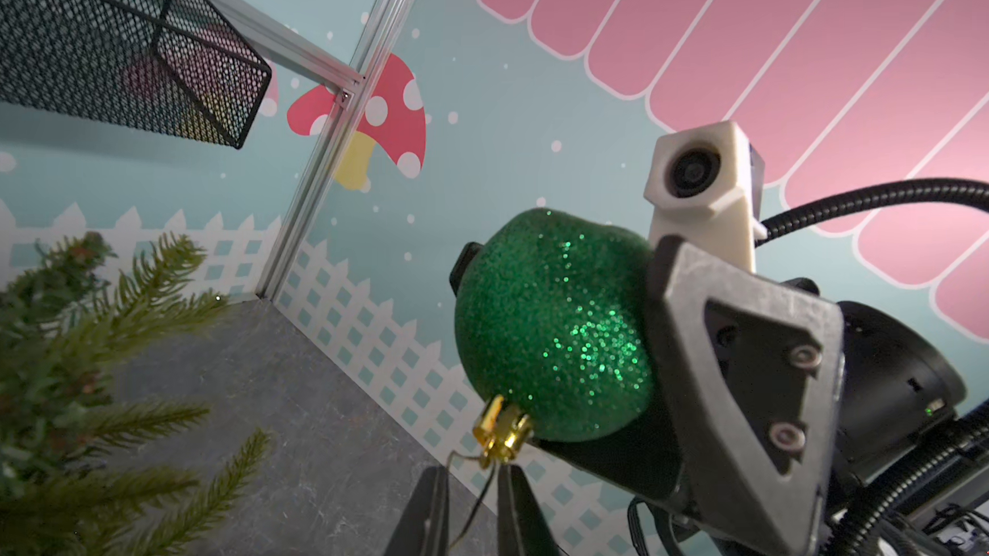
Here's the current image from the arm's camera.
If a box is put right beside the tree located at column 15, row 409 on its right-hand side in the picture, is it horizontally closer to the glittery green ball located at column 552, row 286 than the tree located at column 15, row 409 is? Yes
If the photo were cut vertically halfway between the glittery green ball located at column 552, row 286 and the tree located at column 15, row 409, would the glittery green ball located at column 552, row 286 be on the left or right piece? Right
